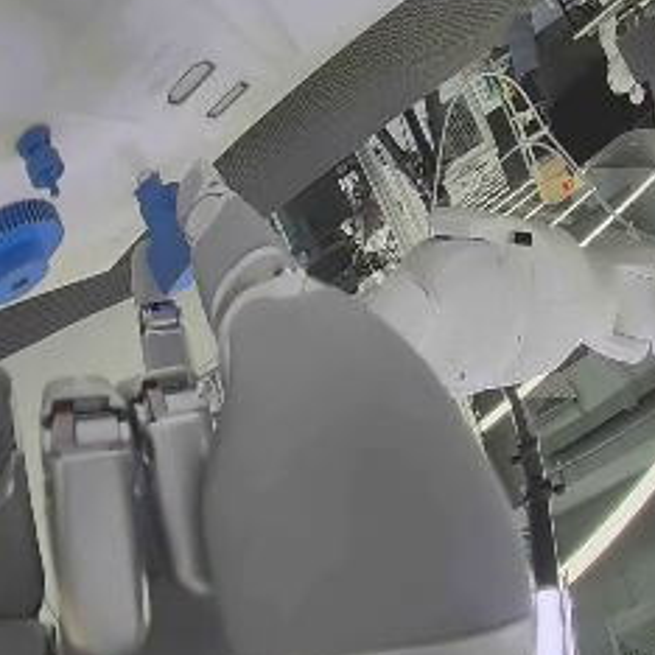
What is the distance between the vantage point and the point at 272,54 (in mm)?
170

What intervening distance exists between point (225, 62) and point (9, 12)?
3.96 inches

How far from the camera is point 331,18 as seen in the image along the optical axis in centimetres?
17.2

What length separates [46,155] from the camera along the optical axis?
0.104 meters

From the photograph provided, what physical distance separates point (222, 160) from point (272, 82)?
0.302 ft

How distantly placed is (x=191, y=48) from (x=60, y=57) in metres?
0.054

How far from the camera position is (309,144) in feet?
1.322

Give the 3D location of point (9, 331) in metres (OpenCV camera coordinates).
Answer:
(-0.269, 0.002, 0.247)

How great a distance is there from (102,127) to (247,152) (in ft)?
0.596

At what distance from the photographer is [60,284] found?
0.241m

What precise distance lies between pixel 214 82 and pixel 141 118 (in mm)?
37

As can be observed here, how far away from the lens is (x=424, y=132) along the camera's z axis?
744 mm

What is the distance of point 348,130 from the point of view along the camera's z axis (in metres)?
0.460

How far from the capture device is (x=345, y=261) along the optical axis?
1.950 meters

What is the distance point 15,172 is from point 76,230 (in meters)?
0.090

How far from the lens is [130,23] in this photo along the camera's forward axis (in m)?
0.094

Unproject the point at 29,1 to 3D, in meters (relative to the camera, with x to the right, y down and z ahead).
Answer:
(-0.071, -0.068, 0.061)

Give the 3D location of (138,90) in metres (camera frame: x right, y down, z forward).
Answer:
(-0.071, -0.076, 0.124)
